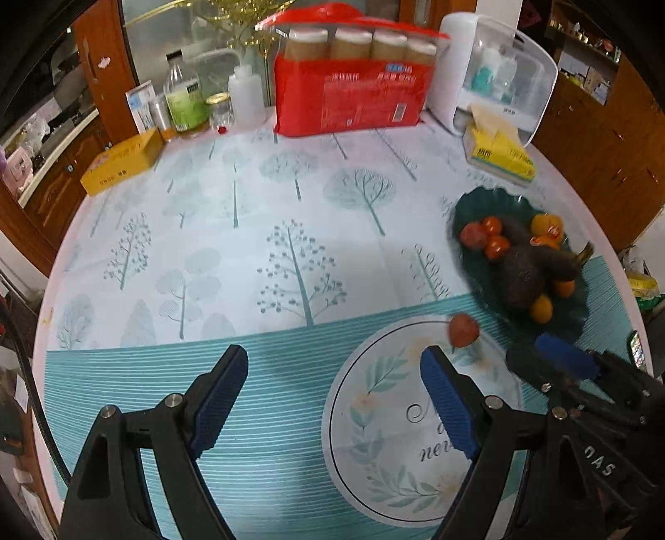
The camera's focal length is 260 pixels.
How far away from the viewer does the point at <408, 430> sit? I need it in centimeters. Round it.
Somewhere near 18 cm.
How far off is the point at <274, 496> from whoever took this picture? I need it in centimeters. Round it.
Depth: 15 cm.
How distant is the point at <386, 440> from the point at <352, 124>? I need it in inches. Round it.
I'd say 18 in.
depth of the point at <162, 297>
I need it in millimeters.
228 mm.
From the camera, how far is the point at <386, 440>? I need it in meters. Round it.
I'd say 0.17 m.
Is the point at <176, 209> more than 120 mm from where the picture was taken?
Yes.
